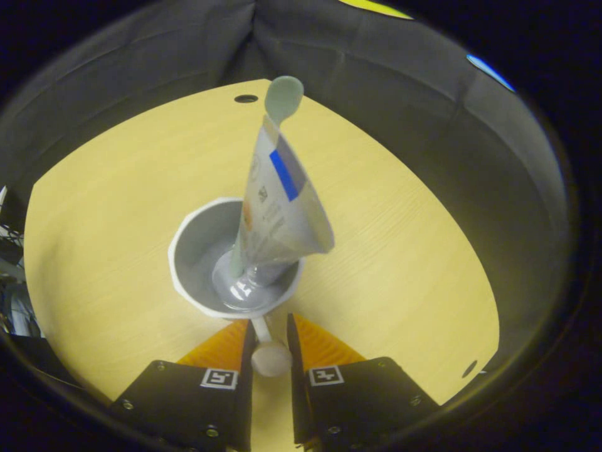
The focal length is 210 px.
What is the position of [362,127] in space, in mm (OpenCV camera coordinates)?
(163, -277, 432)

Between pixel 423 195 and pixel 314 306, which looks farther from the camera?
pixel 423 195

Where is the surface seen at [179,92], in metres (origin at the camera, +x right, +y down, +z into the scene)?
(-0.484, -0.670, 0.561)

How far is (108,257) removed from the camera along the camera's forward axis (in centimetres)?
16.5

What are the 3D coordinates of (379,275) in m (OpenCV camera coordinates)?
(0.099, 0.068, 0.231)

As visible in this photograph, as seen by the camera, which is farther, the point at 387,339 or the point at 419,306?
the point at 419,306

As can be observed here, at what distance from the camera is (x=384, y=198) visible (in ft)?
0.953

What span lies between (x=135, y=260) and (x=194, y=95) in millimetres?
460

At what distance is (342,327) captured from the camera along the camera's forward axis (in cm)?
19.5

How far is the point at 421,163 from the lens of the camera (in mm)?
361

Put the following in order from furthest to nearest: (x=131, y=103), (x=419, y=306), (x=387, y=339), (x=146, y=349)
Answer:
(x=131, y=103) > (x=419, y=306) > (x=387, y=339) > (x=146, y=349)

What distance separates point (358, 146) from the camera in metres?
0.339

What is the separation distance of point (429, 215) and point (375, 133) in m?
0.259

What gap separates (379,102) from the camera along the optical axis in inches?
13.90

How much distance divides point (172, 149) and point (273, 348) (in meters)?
0.335

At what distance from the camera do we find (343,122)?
14.78 inches

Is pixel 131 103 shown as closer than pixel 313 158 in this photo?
No

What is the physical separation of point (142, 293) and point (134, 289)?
1.3cm

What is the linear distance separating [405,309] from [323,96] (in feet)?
1.932

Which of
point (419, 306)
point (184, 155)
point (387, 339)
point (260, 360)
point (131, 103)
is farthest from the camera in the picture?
point (131, 103)

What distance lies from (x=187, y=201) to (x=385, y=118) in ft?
1.463

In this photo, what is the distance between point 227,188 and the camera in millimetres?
244

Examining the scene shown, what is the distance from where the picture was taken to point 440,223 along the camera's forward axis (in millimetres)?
297
